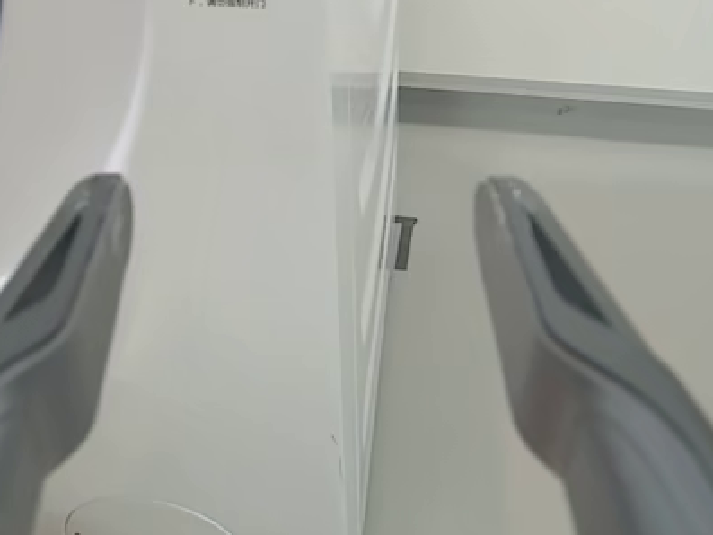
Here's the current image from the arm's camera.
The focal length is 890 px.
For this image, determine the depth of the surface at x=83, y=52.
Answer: 325 mm, roughly.
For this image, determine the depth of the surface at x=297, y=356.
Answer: 393 mm, roughly.
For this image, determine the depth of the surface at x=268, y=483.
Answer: 452 mm, roughly.
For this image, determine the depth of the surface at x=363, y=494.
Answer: 567 mm, roughly.
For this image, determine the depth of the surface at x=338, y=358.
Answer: 393 mm, roughly.
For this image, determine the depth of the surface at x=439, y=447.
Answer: 673 mm, roughly.
